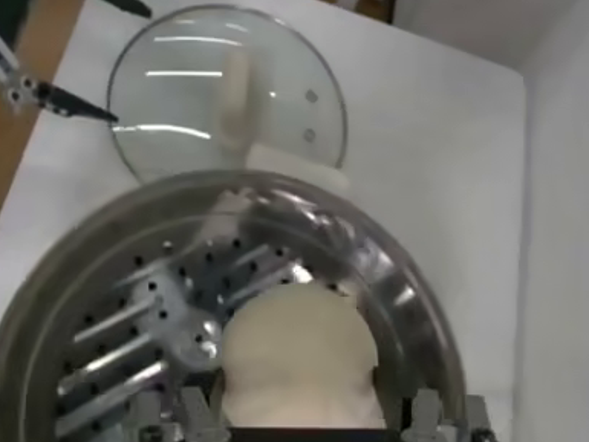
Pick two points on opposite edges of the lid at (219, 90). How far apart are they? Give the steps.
Physical size ≈ 27.4 cm
Opposite edges: (108, 98), (336, 82)
Size in the image = √((336 - 108)² + (98 - 82)²) = 229 px
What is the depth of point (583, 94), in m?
0.59
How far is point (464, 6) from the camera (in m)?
0.99
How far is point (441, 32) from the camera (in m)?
1.08
